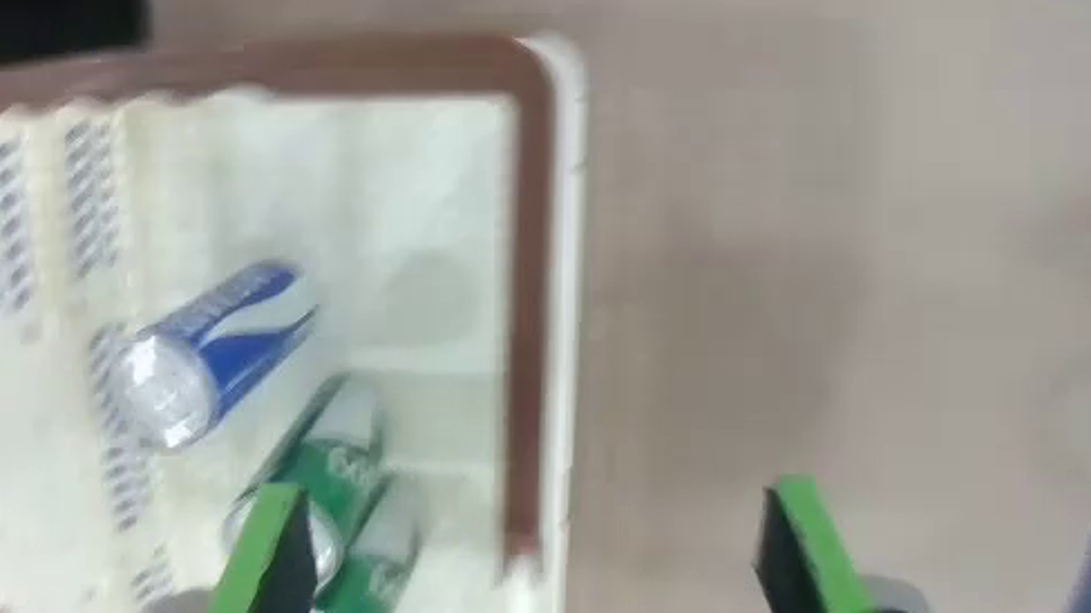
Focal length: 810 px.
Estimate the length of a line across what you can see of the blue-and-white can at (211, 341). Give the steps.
Real span ~ 4.7 cm
Opposite edges: (181, 307), (252, 387)
Span in the image = sqrt((252 - 181)**2 + (387 - 307)**2) = 107 px
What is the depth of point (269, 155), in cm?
41.2
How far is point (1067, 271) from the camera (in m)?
0.38
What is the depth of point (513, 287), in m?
0.21
